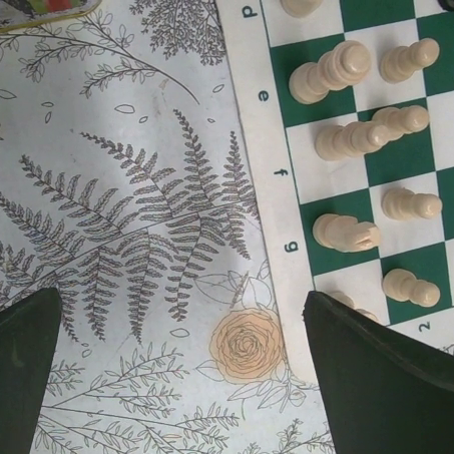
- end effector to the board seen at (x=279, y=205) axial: 67 millimeters.
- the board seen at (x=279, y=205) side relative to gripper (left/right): Right.
